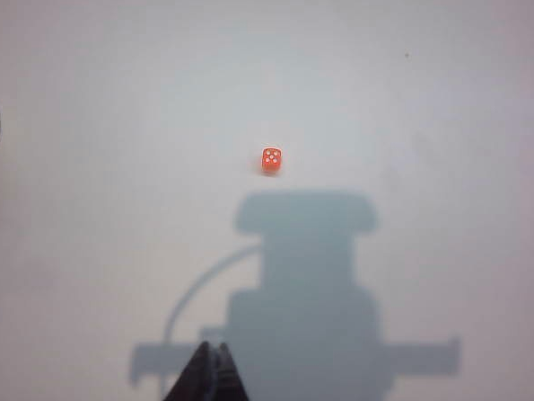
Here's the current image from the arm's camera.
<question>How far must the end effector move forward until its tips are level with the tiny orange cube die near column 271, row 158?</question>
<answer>17.3 centimeters</answer>
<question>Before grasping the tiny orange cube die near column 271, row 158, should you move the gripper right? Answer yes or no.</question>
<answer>Yes</answer>
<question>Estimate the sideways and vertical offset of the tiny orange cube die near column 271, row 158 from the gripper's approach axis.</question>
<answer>Right by 1.8 centimeters, then down by 4.3 centimeters</answer>
